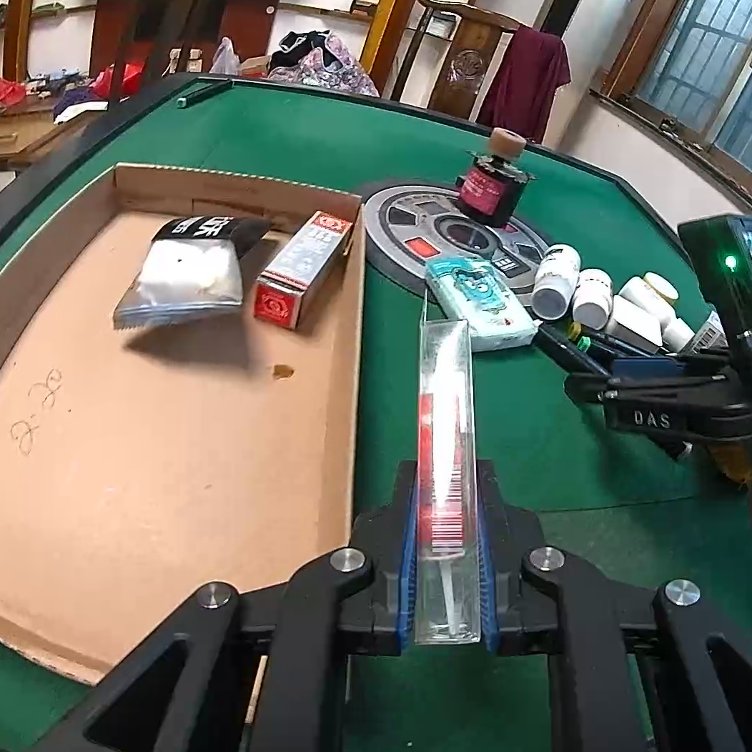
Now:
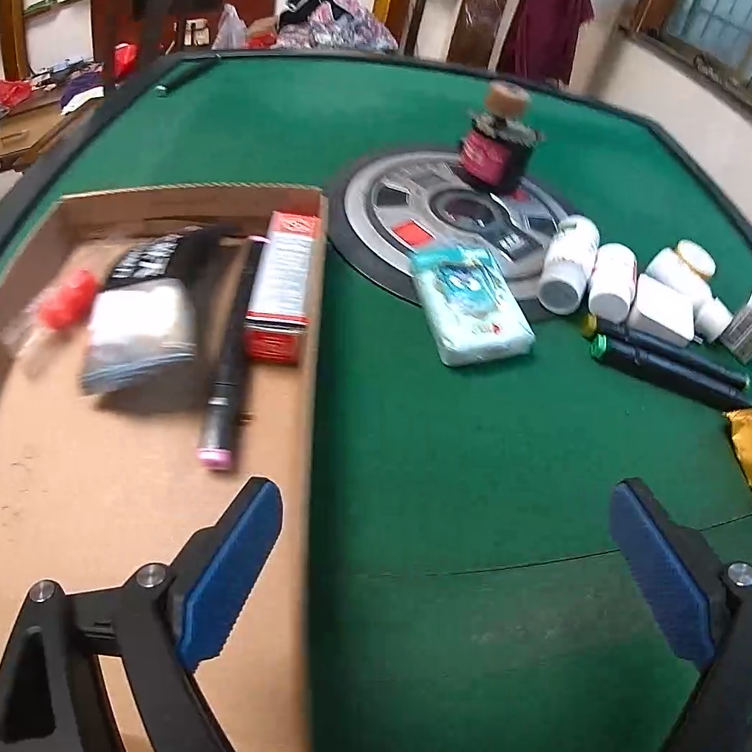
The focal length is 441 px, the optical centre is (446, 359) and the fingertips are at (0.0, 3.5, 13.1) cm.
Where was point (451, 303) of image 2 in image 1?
[470, 300]
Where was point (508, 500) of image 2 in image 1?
[517, 460]
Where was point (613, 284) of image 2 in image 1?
[595, 297]
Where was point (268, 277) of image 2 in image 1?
[312, 260]
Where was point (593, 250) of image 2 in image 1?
[576, 272]
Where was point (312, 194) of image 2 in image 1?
[351, 199]
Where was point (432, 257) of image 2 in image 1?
[447, 264]
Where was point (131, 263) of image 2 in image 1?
[184, 226]
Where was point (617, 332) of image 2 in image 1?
[598, 336]
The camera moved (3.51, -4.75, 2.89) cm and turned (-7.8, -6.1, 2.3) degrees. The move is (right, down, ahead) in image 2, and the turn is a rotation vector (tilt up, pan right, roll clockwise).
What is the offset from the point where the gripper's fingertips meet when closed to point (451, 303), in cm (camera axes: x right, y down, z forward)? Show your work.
In image 1: (470, 300)
Lens distortion: small
With the camera's turn undone = (470, 300) rotated by (7.8, 6.1, -2.3) degrees = (515, 234)
Parallax in y = 234 - 303 = -69 px
Pixels from centre = 234 - 359 = -125 px
Depth = (focal length * move down - pixels from centre * move ahead) / parallax = (441 * (-4.75) - (-125) * 2.89) / (-69) = (-2094.75 - (-361.25)) / (-69) = -1733.5 / (-69) = 25.1 cm
Right of the camera = (x - centre x) * depth / focal length = (451 - 446) * 25.1 / 441 = 0.3 cm
Down from the camera = (y - centre y) * depth / focal length = (303 - 359) * 25.1 / 441 = -3.2 cm
From the fingertips = (right, down, depth) - fingertips = (0.3, -3.2, 25.1) - (0.0, 3.5, 13.1) = (0.3, -6.7, 12.0) cm
Between the fingers? no
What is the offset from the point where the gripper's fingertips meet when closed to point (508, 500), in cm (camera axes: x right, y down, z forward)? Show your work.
In image 1: (517, 460)
Lens distortion: small
With the camera's turn undone = (517, 460) rotated by (7.8, 6.1, -2.3) degrees = (567, 396)
Parallax in y = 396 - 500 = -104 px
Pixels from centre = 396 - 359 = 37 px
Depth = (focal length * move down - pixels from centre * move ahead) / parallax = (441 * (-4.75) - 37 * 2.89) / (-104) = (-2094.75 - 106.93) / (-104) = -2201.68 / (-104) = 21.2 cm
Right of the camera ~ 3.1 cm
Down from the camera ~ 7.1 cm
From the fingertips = (right, down, depth) - fingertips = (3.1, 7.1, 21.2) - (0.0, 3.5, 13.1) = (3.1, 3.6, 8.1) cm
Between the fingers? no
